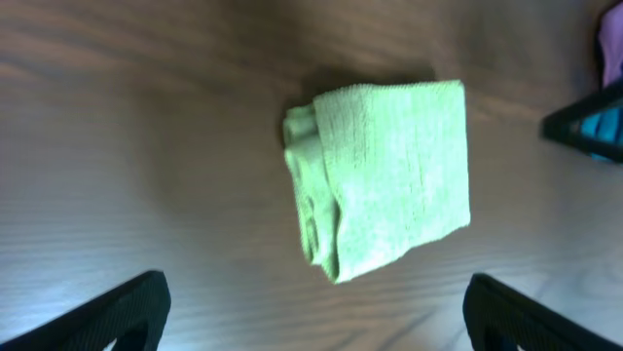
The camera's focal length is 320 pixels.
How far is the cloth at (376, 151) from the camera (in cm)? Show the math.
Real size ≈ 12.3 cm
Edges: (372, 85), (384, 264)
Apparent size = √((384 - 372)² + (264 - 85)²) = 179 px
Depth = focal length · real size / apparent size = 320 · 12.3 / 179 = 22.0 cm
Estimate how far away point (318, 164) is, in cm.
20.7
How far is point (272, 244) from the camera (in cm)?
22.2
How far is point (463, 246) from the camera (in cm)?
31.5
